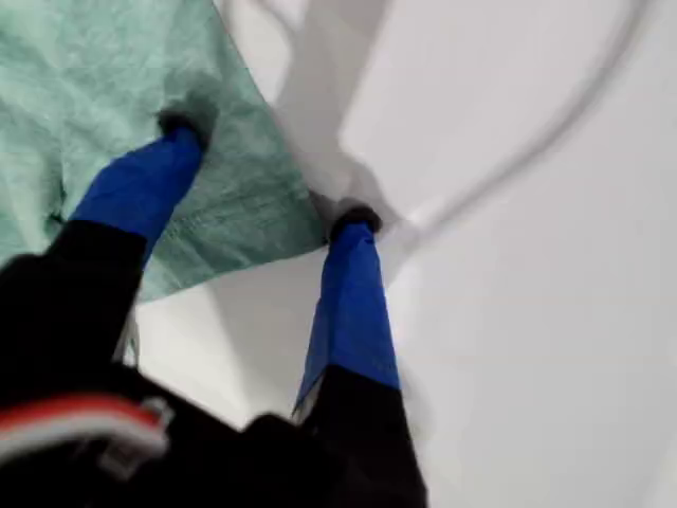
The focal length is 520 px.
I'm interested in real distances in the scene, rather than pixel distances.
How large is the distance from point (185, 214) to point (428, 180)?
91mm

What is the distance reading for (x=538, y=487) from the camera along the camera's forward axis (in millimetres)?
239

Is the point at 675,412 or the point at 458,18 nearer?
the point at 458,18

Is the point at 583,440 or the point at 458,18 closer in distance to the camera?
the point at 458,18

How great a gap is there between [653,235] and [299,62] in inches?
4.82

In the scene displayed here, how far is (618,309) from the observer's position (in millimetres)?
180

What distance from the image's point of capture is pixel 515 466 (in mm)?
235

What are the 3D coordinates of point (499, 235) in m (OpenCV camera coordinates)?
(0.055, -0.006, 0.175)

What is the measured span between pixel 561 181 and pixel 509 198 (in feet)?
0.052

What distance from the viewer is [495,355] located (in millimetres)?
204

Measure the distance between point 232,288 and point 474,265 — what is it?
0.331ft

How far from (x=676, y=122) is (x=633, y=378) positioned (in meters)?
0.098

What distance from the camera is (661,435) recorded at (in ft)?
0.675

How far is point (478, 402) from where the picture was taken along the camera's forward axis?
0.720 ft

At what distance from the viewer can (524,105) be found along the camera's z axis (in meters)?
0.152

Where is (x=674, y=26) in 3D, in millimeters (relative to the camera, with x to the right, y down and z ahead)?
(86, -58, 132)

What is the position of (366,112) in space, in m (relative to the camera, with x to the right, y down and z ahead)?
(0.010, -0.045, 0.164)

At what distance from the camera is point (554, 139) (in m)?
0.155

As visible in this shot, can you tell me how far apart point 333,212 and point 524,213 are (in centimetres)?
6.4

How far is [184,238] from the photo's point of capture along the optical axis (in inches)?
7.79
